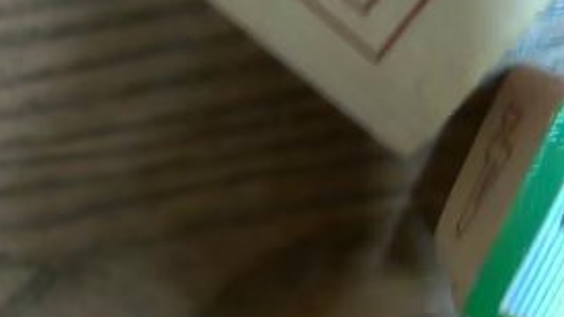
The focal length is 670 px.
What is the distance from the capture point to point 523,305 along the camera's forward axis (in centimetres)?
7.2

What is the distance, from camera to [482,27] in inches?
2.62

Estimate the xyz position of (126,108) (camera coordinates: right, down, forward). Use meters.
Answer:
(-0.024, -0.007, 0.105)

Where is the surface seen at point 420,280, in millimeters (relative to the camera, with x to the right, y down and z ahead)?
(22, 20, 104)

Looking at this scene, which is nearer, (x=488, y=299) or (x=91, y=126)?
(x=488, y=299)

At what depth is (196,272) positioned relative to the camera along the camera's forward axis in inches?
4.29

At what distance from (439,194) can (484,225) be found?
0.03 metres

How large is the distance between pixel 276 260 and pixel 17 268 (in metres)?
0.04

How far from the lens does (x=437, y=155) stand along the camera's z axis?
0.10m

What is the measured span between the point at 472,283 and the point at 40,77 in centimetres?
7.2

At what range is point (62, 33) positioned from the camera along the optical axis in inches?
4.09

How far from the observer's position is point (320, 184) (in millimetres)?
103

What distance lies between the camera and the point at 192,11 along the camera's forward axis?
0.10 m

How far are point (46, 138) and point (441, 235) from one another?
63mm

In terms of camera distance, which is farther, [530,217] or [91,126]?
[91,126]

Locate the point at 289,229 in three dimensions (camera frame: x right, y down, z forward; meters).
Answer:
(0.001, 0.011, 0.105)

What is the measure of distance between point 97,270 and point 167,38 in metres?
0.04

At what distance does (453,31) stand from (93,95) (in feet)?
0.20

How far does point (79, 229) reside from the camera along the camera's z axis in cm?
11.0

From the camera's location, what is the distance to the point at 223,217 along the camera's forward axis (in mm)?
106

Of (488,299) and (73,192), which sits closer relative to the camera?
(488,299)
